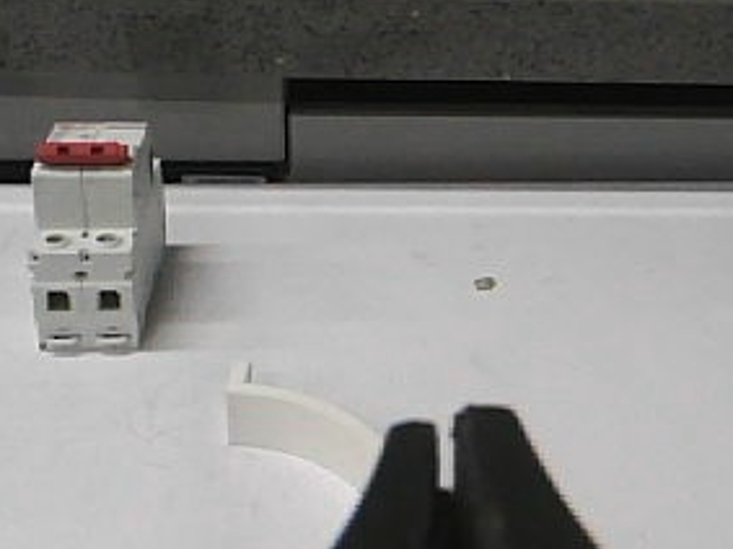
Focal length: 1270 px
Question: How far away does the spot at pixel (314, 387) sit from the point where this was shot? Measure in meters. Return JSON.
Answer: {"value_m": 0.455}

Question: So how far away from us is the spot at pixel (71, 477) in this picture? Measure in meters. Return JSON.
Answer: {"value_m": 0.415}

Question: Depth to the spot at pixel (265, 97), please. Measure in meters. Return JSON.
Answer: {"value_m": 0.574}

Question: Along the viewing direction, how far away is the spot at pixel (89, 247)? Measure in meters. Return JSON.
Answer: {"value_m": 0.454}

Question: Kindly provide the distance between the spot at pixel (71, 477) and the spot at pixel (338, 425). Measure in meters. Return JSON.
Answer: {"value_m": 0.086}

Question: how far away is the spot at pixel (89, 247) from the spot at pixel (314, 387)
Measure in meters. Return JSON.
Answer: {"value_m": 0.093}

Question: Given 0.86 meters, is the spot at pixel (338, 425) nearer the camera than that? Return JSON.
Answer: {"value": true}

